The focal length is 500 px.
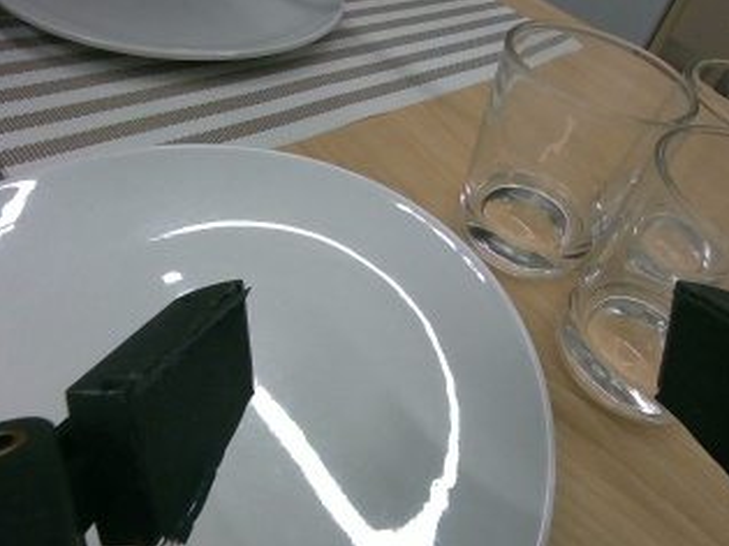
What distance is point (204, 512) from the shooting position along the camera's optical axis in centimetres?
14.2

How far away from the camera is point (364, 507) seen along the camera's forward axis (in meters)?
0.14

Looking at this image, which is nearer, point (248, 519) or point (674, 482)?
point (248, 519)

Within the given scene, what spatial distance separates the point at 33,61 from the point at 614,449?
1.056 ft

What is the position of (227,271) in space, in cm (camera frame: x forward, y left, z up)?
(19.2, 5.0, 0.0)

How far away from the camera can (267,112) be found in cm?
27.1

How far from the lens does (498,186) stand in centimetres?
19.6

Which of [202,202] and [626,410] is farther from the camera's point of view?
[202,202]

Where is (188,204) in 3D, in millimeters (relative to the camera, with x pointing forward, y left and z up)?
(200, 67, 26)

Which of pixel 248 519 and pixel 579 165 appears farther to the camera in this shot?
pixel 579 165

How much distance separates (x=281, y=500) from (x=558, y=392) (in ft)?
0.34

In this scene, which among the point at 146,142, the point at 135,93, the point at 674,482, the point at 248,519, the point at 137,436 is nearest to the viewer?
the point at 137,436

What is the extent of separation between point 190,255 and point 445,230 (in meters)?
0.10

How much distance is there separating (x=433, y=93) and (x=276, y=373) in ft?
0.70

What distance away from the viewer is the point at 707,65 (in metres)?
0.20

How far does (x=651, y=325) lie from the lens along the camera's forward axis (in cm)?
15.0

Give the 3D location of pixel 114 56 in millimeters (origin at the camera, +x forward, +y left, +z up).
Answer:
(283, 133, 117)

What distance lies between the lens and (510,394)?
15.6 centimetres

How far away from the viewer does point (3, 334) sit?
164mm

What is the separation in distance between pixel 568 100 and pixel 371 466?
13.0 centimetres

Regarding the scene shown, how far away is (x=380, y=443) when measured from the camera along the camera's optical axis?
15.7cm

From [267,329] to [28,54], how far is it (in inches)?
8.34

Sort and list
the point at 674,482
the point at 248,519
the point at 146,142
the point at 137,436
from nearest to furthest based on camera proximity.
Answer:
the point at 137,436
the point at 248,519
the point at 674,482
the point at 146,142
